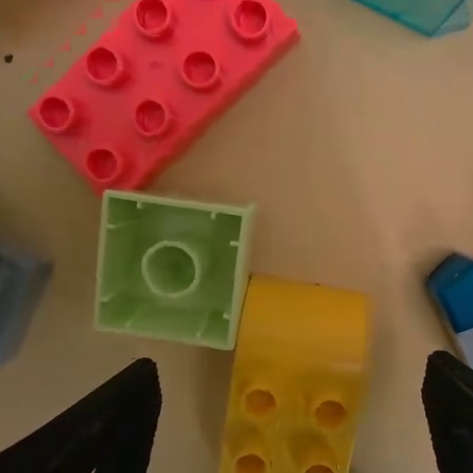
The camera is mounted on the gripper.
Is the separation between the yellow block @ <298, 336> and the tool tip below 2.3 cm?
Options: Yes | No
Yes
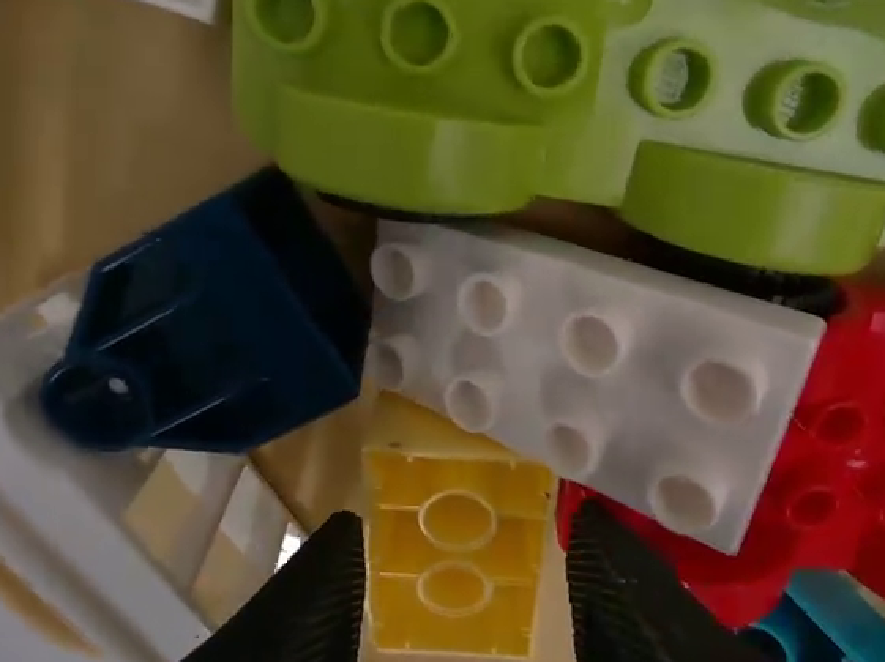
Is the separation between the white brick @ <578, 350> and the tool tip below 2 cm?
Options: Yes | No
No
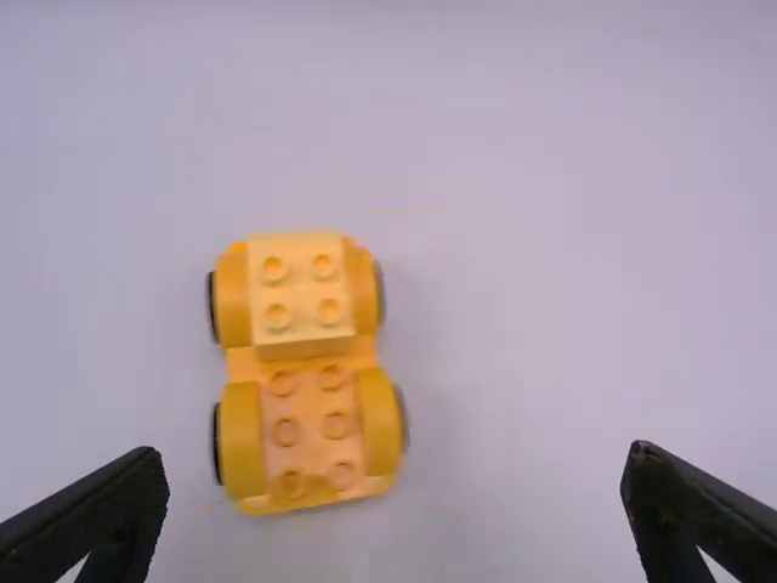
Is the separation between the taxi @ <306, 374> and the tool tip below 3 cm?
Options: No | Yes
No
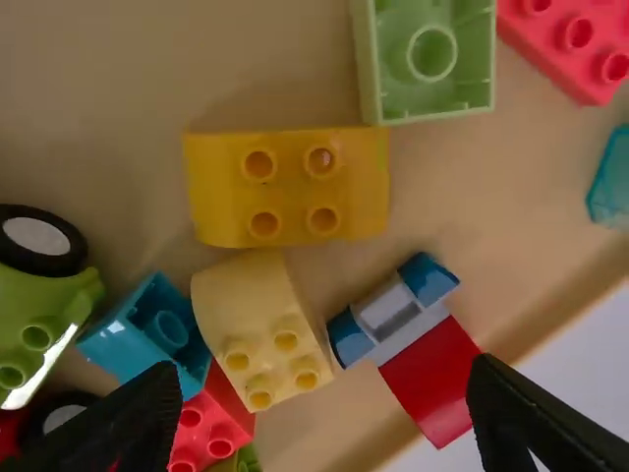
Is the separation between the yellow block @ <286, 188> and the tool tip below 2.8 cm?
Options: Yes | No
No
